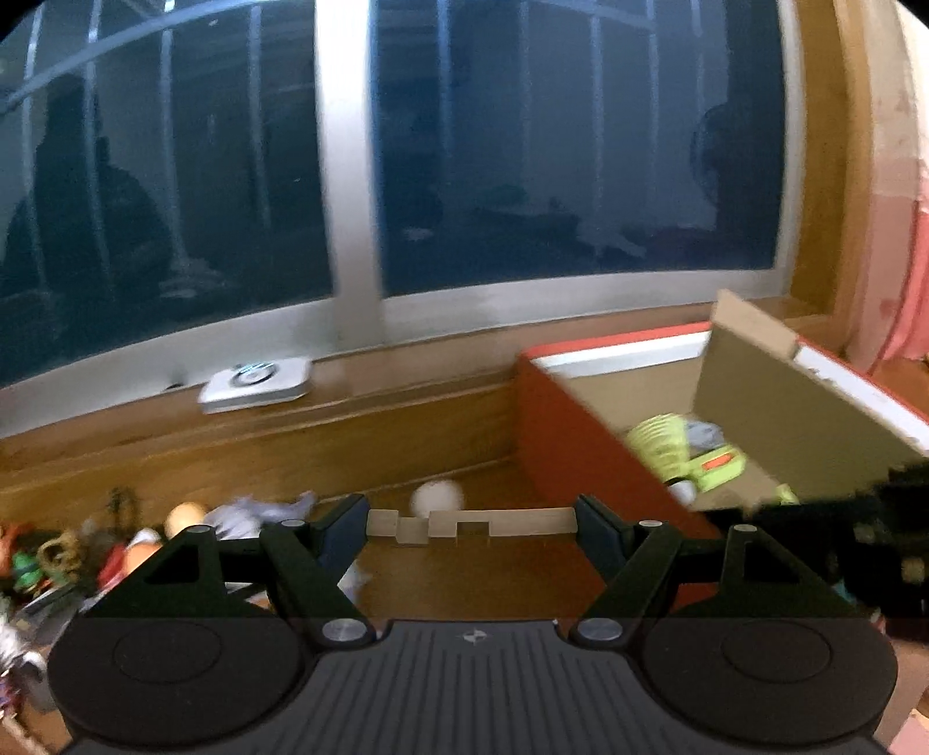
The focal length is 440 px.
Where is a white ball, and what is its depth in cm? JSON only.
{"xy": [443, 493], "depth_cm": 33.8}
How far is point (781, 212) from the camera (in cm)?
54.7
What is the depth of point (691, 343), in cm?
42.5
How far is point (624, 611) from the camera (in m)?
0.064
